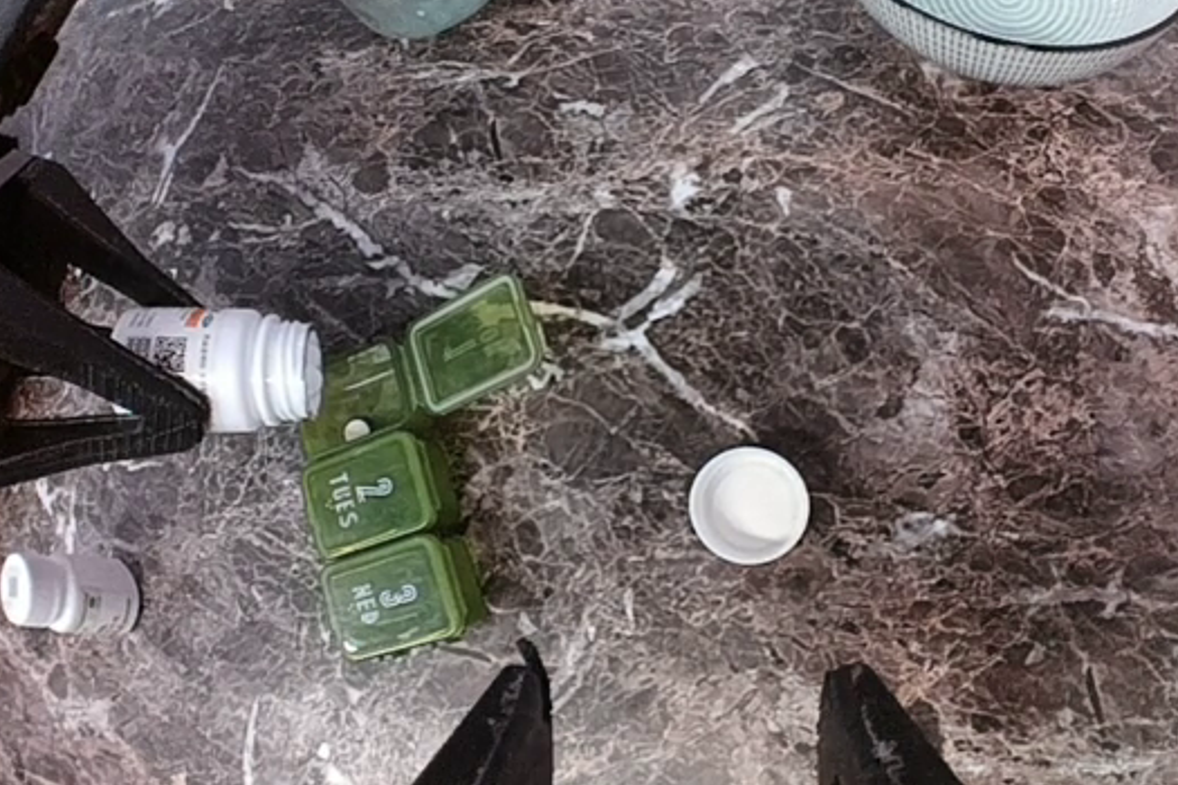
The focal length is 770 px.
Operator: If I want to set a napkin beside the bottle at (256, 364) on the side away from the white round cap at (750, 505), which side of the bottle at (256, 364) is that in the image, left or right?
Robot: left
Operator: Along the camera's left-right direction, which way would the white round cap at (750, 505) have to move to get closer to the bottle at (256, 364): left or right?
Robot: left
